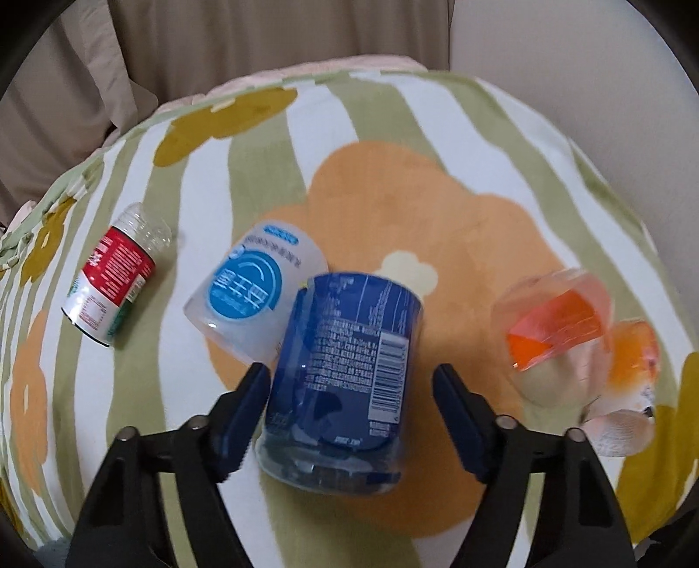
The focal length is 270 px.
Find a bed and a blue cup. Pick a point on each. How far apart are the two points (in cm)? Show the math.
Bed: pixel (393, 131), depth ≈ 23.0 cm
Blue cup: pixel (345, 376), depth ≈ 9.6 cm
Offset in the image plane ≈ 20.1 cm
Depth offset = 23.0 − 9.6 = 13.4 cm
Distance = √(offset in the image plane² + depth offset²) = √(20.1² + 13.4²) = 24.2 cm
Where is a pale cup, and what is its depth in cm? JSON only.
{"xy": [254, 297], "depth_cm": 12.8}
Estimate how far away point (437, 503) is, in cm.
10.9
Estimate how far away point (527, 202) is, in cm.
19.2
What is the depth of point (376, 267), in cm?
18.5
